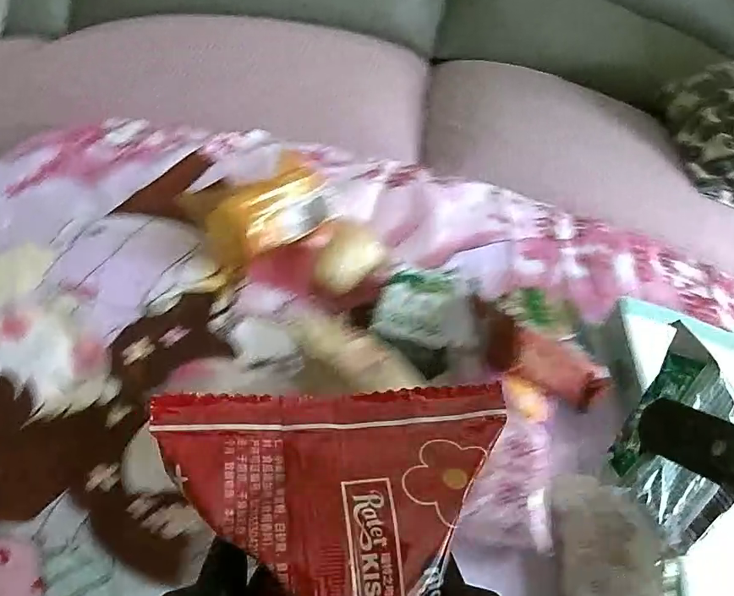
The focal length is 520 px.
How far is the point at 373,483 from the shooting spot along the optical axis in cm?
8.7

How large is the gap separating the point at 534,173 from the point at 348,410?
0.495 meters

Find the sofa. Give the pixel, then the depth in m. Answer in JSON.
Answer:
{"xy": [283, 79], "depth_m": 0.623}

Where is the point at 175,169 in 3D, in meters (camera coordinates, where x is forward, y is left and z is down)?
(0.394, 0.150, -0.110)

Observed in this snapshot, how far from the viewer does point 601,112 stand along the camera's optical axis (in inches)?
29.20

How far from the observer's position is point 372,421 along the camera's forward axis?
0.095 metres

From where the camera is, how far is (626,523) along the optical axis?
7.86 inches

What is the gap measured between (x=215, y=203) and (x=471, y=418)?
9.15 inches

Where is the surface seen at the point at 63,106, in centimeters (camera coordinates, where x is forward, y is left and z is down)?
(53.0, 35.5, -25.6)

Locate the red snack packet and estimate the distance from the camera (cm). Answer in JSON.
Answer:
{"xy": [327, 510], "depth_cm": 8.4}

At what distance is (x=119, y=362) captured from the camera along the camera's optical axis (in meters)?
0.253

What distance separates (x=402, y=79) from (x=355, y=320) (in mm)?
579

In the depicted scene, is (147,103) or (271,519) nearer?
(271,519)

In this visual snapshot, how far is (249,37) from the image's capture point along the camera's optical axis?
0.757m

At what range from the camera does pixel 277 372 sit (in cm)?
26.6

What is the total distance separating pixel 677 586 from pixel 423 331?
0.183 metres

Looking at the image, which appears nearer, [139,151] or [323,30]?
[139,151]

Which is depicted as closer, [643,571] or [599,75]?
[643,571]

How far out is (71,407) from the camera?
227mm
